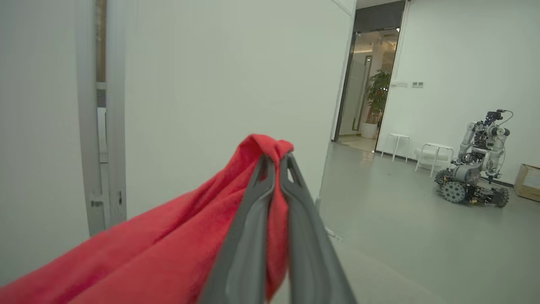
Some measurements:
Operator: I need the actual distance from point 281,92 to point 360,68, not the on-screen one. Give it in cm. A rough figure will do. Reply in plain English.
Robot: Around 399 cm, point to point.
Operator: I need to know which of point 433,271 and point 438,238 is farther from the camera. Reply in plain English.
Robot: Point 438,238 is further.
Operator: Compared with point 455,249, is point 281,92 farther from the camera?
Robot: No.
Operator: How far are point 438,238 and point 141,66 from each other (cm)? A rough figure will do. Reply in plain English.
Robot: About 208 cm, straight-line.
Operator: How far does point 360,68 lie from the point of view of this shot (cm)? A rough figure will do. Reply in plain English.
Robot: That's 413 cm.
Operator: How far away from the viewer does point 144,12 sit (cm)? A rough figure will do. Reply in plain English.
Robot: 46 cm or so.
